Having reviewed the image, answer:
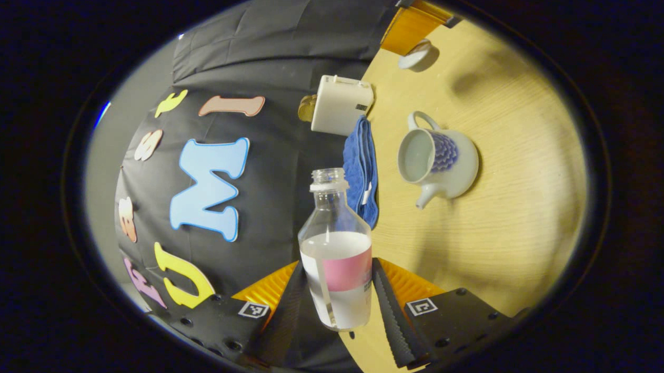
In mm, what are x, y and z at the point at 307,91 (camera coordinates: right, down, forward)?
(-119, -512, 675)

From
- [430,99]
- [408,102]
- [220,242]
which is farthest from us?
[220,242]

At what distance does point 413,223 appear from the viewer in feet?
0.81

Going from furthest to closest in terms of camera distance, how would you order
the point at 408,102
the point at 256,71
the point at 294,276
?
the point at 256,71 > the point at 408,102 > the point at 294,276

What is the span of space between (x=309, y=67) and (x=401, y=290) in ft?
3.62

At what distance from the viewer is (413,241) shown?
0.776ft

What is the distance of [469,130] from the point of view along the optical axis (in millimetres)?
147

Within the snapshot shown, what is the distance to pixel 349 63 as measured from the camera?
60.5cm

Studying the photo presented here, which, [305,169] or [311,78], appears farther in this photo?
[311,78]

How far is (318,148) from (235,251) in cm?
49.2

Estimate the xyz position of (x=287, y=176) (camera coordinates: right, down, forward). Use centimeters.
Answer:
(-14.8, -3.7, 53.8)

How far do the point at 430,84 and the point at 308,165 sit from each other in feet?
1.50

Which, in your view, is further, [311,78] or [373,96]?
[311,78]

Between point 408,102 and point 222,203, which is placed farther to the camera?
point 222,203

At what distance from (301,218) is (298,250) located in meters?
0.12

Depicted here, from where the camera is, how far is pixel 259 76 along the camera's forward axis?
66.0 centimetres

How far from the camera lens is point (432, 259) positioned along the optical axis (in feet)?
0.60

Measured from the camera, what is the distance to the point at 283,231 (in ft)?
1.60

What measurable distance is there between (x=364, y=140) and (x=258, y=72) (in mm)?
809

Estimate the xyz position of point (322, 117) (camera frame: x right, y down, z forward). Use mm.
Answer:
(-30, -256, 510)

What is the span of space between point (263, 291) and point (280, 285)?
14mm

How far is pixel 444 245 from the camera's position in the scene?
0.559ft

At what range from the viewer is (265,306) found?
0.06 metres
